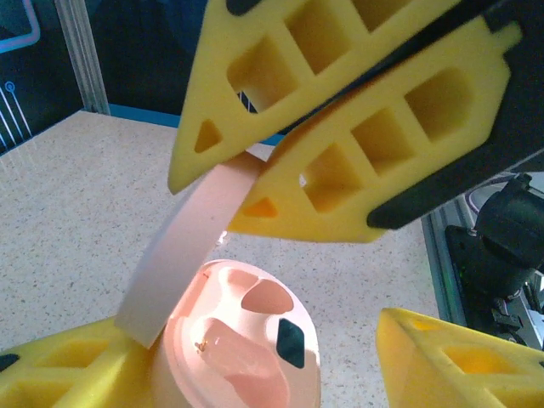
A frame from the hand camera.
**Question:** Which is further into the scene, point (199, 324) or point (3, 122)?
(a) point (199, 324)
(b) point (3, 122)
**Answer:** b

**Question:** In this picture, how far from the camera is point (277, 193)?
(a) 62 mm
(b) 39 mm
**Answer:** a

**Question:** Point (391, 345) or point (329, 335): which one is nearer the camera?
(a) point (391, 345)
(b) point (329, 335)
**Answer:** a

**Question:** Measure the straight-line distance from point (224, 342) to point (277, 193). In mm, please. A rough figure will do.
**Answer:** 31 mm

**Question:** Guess how far point (224, 342) is from the lens.
(a) 64 mm
(b) 123 mm
**Answer:** a

**Question:** depth from camera for point (193, 166)
(a) 183 mm
(b) 61 mm
(c) 106 mm
**Answer:** b

**Question:** Distance of point (193, 166) relative to point (199, 324)?
(a) 16 mm
(b) 4 mm
(c) 8 mm
(d) 31 mm
**Answer:** d

